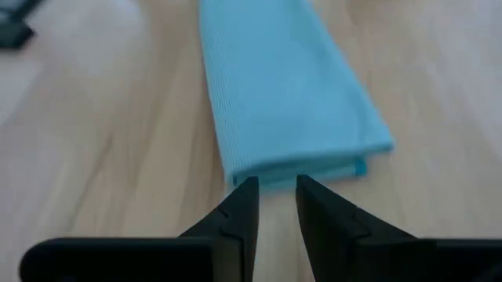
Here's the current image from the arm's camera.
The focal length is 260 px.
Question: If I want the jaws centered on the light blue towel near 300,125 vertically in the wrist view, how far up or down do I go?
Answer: up by 0.016 metres

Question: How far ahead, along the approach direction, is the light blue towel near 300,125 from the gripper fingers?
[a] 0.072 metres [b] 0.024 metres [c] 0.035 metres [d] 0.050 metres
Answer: c

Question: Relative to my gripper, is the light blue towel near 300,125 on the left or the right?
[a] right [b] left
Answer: a

